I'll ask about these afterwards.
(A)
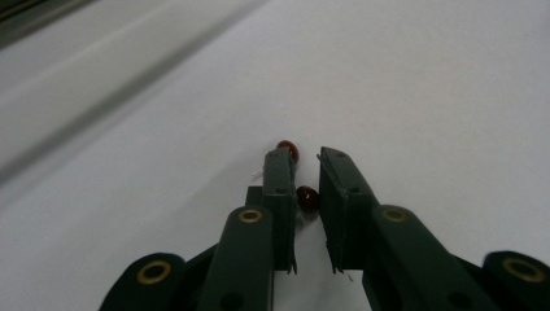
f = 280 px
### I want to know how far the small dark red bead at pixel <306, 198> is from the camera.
9.8 cm

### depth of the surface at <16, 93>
12.9 cm

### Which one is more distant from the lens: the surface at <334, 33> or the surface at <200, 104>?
The surface at <334, 33>

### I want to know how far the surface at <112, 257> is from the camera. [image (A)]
10.2 cm

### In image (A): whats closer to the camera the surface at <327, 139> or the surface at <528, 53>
The surface at <327, 139>

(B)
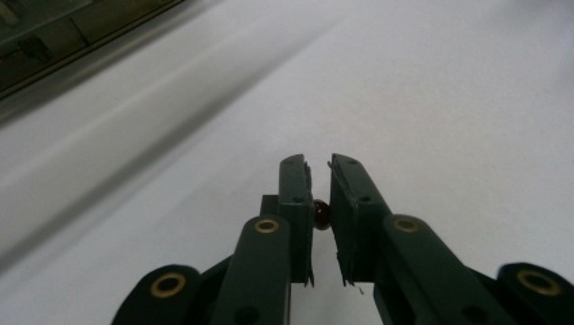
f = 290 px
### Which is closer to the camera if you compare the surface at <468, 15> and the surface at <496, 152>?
The surface at <496, 152>

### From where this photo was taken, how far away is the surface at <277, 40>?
19.0 cm

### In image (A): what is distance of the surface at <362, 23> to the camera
16.3 cm

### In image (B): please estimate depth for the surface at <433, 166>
15.7 cm

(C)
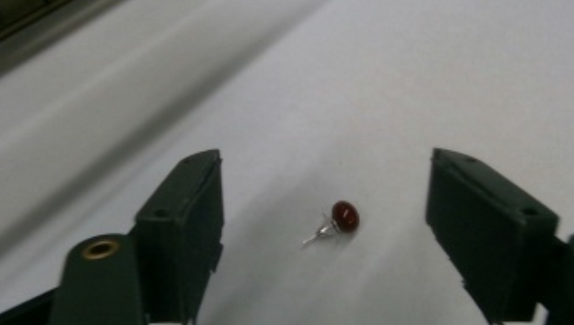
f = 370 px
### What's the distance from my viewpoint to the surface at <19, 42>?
15.9 cm

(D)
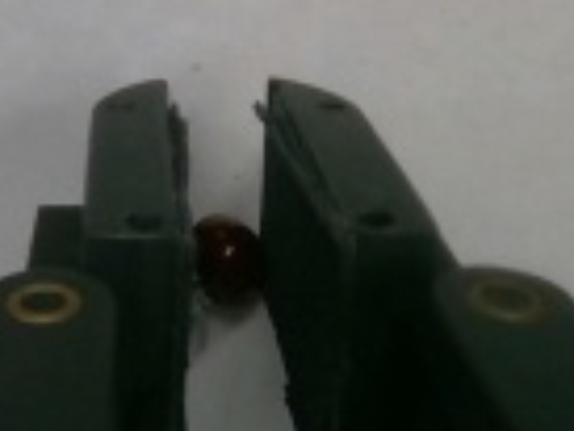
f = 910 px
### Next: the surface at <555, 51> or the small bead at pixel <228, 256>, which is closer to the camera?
The small bead at pixel <228, 256>

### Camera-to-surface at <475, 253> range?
12.3 cm

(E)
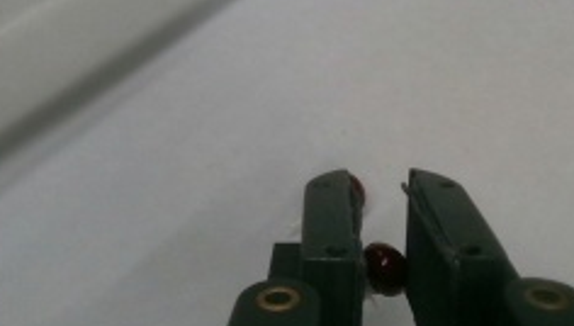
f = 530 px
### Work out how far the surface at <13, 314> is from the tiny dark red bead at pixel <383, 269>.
9.0 cm

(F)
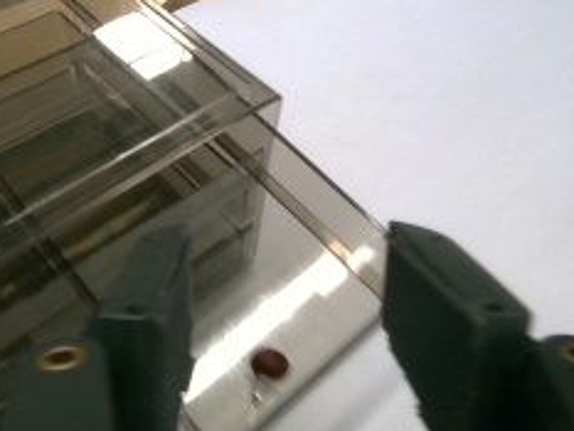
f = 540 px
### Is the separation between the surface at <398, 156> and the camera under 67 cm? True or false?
True

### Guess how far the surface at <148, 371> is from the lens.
7.3 cm

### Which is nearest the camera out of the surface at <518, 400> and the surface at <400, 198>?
The surface at <518, 400>

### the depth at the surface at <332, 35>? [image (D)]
12.7 cm

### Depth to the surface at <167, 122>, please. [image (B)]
15.8 cm

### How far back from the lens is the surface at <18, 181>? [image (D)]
11.1 cm

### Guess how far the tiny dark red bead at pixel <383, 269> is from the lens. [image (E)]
9.1 cm

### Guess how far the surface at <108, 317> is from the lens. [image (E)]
12.6 cm

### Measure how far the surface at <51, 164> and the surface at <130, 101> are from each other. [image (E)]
2.8 cm

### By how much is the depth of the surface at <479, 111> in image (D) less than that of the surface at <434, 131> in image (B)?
3.8 cm

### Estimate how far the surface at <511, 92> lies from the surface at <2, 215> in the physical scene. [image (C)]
20.8 cm

